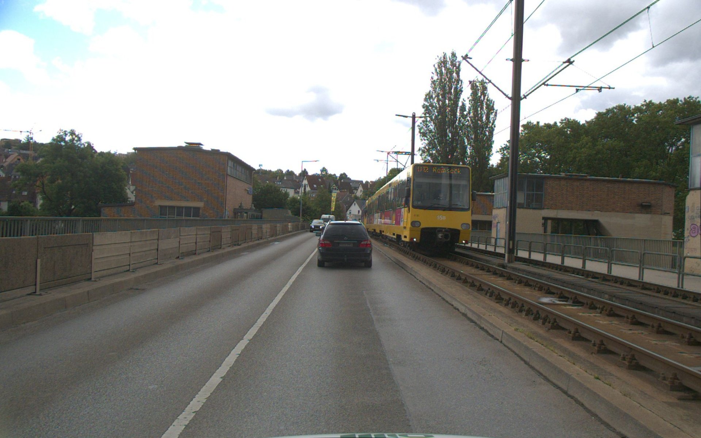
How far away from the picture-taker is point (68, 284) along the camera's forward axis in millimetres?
10470

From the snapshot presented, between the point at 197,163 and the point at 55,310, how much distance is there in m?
65.2

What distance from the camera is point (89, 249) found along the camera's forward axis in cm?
1140

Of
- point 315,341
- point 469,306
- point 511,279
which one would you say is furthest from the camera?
point 511,279

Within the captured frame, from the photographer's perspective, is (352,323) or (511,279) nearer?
(352,323)

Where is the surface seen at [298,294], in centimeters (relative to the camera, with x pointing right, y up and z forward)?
(-120, -157, 1232)

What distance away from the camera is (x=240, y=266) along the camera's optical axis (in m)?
19.3

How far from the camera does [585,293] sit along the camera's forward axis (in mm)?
12682

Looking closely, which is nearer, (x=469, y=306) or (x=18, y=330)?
(x=18, y=330)

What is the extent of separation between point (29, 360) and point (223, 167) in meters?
67.2

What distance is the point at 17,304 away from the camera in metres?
8.69

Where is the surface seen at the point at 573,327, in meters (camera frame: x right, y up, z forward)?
(2.96, -1.46, 8.05)

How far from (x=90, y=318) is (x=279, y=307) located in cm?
306

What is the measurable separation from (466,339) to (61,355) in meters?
4.85

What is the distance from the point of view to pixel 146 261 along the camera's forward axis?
48.3 ft

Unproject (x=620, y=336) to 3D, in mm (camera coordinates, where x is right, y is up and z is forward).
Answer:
(3558, -1558, 7948)

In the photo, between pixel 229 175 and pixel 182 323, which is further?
pixel 229 175

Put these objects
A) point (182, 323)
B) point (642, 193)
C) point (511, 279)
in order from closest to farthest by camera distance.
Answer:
point (182, 323)
point (511, 279)
point (642, 193)

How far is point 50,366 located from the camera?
241 inches

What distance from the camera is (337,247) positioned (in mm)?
17650

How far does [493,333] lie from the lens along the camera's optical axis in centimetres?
814

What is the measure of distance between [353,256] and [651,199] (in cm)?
3542

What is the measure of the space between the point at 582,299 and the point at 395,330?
4809 mm
